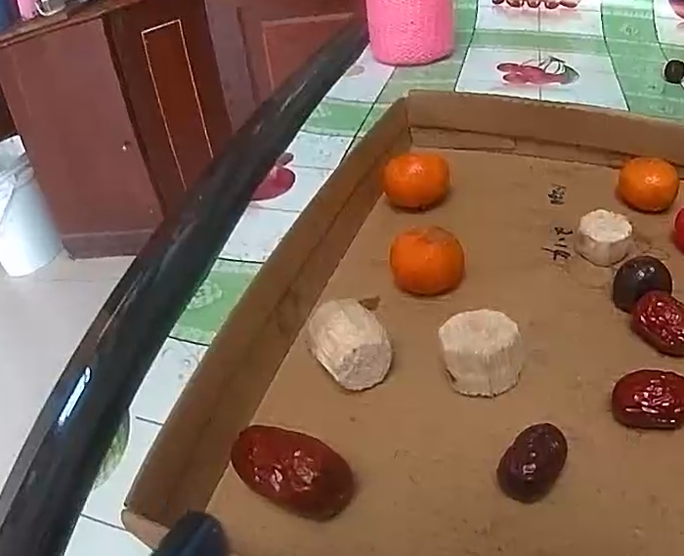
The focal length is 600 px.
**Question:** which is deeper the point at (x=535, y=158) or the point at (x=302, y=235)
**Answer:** the point at (x=535, y=158)

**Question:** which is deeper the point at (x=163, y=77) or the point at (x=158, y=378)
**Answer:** the point at (x=163, y=77)

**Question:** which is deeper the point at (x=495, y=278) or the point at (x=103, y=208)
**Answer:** the point at (x=103, y=208)

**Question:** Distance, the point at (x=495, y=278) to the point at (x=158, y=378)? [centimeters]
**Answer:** 15.9 cm

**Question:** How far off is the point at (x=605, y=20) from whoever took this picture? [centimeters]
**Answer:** 56.2 cm

